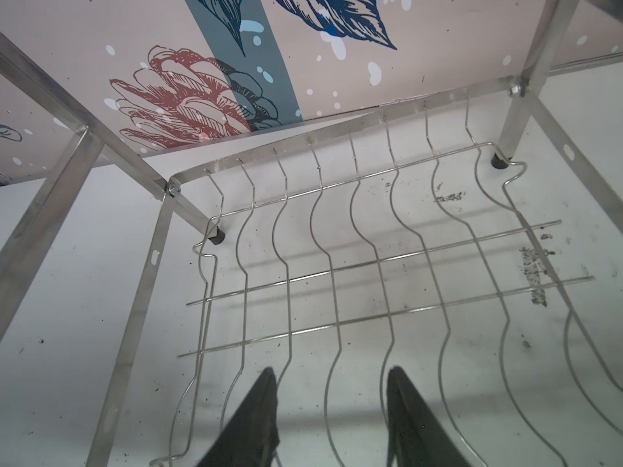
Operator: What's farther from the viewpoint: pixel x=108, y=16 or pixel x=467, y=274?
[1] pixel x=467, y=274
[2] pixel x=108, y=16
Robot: [2] pixel x=108, y=16
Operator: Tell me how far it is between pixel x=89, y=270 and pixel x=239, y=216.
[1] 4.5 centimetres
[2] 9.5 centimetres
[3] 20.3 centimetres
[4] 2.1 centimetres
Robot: [3] 20.3 centimetres
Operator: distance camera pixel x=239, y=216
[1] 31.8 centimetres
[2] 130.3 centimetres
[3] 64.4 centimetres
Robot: [1] 31.8 centimetres
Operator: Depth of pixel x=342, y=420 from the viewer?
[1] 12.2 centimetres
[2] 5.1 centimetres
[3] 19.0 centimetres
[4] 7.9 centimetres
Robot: [3] 19.0 centimetres
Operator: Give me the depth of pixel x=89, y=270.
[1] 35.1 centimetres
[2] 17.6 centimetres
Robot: [1] 35.1 centimetres
